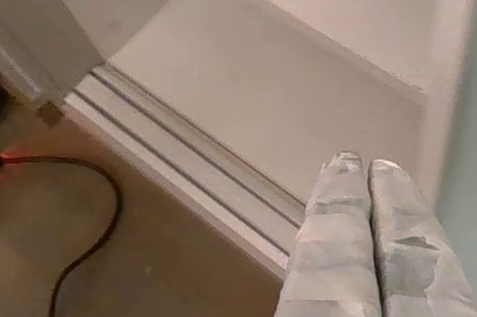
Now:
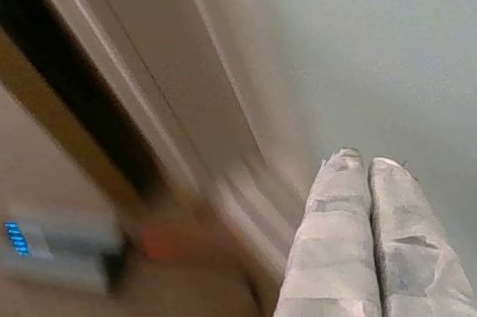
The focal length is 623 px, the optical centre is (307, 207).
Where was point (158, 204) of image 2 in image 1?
[6, 118]
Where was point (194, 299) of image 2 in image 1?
[56, 201]
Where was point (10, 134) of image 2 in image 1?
out of view
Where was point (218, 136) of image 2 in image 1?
[46, 34]
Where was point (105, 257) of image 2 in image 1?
out of view
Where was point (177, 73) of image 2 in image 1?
out of view
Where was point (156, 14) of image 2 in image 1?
out of view
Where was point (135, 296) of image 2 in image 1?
out of view
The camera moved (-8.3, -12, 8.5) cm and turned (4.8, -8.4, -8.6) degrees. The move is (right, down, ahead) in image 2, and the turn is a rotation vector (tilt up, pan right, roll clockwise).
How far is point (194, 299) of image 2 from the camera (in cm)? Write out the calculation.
In image 1: (56, 201)
Lens distortion: small
Corrected for the turn = (56, 201) rotated by (-4.8, 8.4, 8.6) degrees = (156, 223)
Shift in y = 223 - 299 = -76 px
Pixels from centre = 223 - 207 = 16 px
Depth = (focal length * move down - pixels from centre * move ahead) / shift = (623 * (-12) - 16 * 8.5) / (-76) = (-7476 - 136) / (-76) = -7612 / (-76) = 100.2 cm
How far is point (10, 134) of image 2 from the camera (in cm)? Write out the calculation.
In image 1: out of view, so can't triangulate
Depth ≈ 123.8 cm
